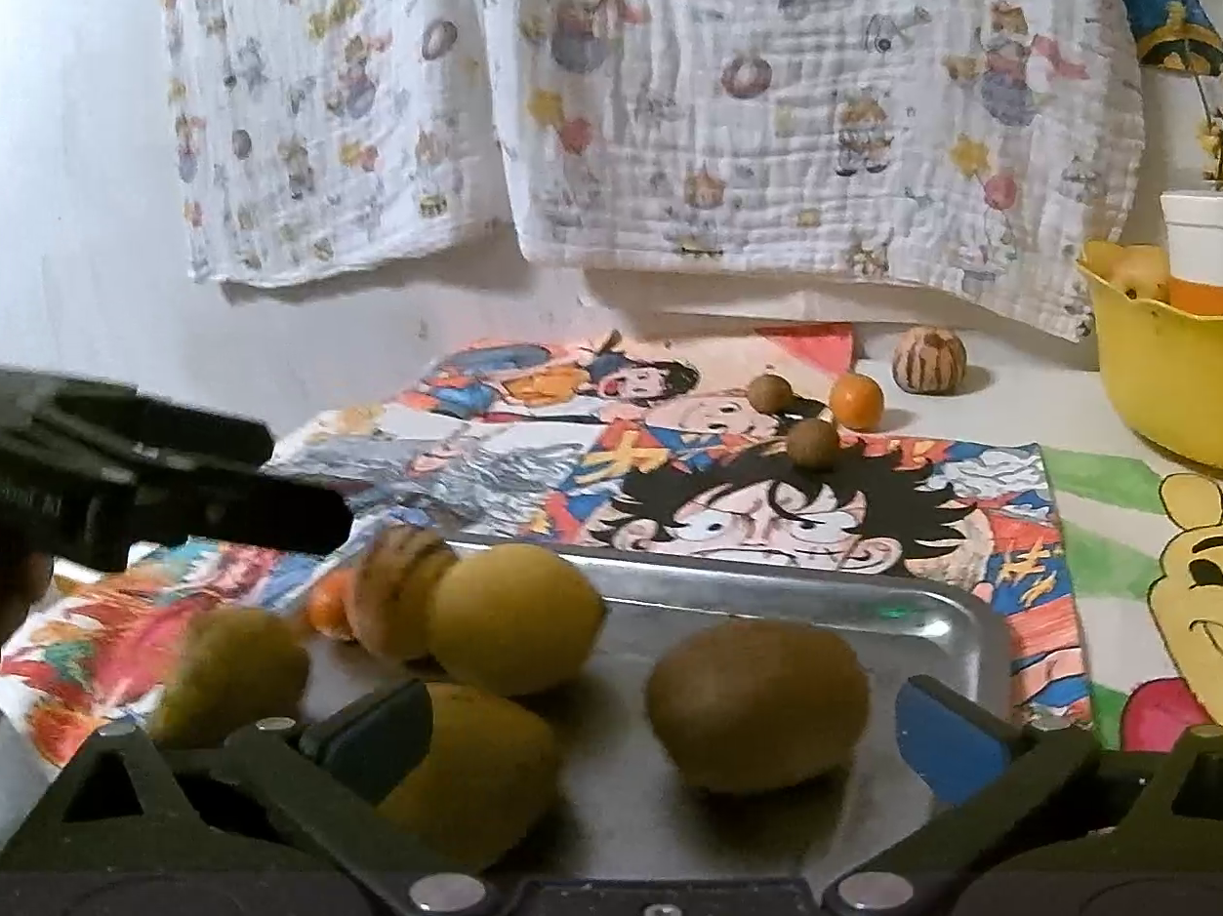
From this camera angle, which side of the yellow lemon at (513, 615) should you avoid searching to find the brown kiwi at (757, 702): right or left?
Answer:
Left
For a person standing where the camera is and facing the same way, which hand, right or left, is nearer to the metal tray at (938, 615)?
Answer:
Right
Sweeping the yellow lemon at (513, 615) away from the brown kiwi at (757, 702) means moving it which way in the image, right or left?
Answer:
Left
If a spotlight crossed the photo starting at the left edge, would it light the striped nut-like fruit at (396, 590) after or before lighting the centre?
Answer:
Before
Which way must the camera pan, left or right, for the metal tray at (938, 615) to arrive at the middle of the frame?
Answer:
Right
